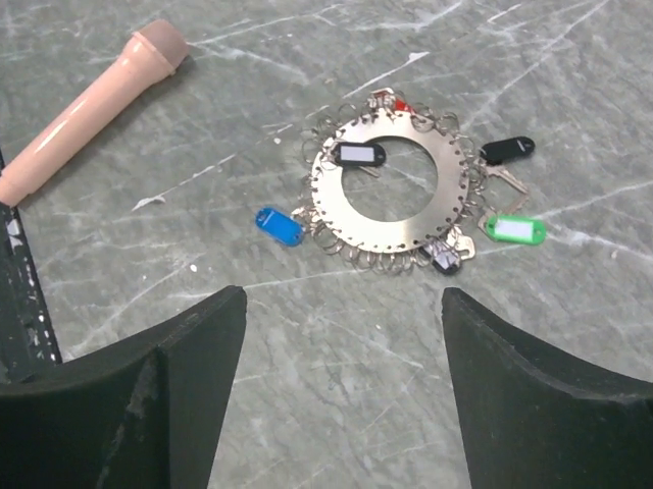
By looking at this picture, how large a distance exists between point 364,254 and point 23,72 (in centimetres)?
44.0

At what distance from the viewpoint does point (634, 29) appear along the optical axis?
0.408m

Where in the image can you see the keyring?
(448, 193)

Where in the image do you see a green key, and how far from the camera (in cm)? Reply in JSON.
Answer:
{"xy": [513, 229], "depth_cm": 36.4}

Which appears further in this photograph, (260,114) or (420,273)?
(260,114)

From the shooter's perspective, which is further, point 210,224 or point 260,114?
point 260,114

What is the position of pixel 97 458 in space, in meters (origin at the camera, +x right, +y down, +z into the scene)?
(-0.035, 0.033, 0.070)

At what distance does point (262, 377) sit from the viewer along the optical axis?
0.363 m

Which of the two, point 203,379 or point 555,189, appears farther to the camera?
point 555,189

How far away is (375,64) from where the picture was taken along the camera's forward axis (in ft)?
1.449

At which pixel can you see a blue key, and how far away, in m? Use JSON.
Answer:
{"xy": [280, 225], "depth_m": 0.396}

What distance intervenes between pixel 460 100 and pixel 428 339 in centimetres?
22.8

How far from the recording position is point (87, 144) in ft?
1.530

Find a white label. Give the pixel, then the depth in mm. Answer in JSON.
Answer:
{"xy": [359, 155], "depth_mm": 404}

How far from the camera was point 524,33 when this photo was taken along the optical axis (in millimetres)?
426

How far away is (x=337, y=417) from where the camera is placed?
1.127 feet

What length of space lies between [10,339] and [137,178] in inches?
7.04

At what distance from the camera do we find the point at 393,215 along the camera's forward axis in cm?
38.8

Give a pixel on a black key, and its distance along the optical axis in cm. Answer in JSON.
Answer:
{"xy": [507, 151], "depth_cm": 38.3}

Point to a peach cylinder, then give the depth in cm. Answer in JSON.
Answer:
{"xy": [86, 108], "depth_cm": 43.9}

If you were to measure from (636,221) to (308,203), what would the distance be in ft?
0.922

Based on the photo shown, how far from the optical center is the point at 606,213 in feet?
1.172

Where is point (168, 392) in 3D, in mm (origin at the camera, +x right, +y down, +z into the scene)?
(-33, 31, 95)
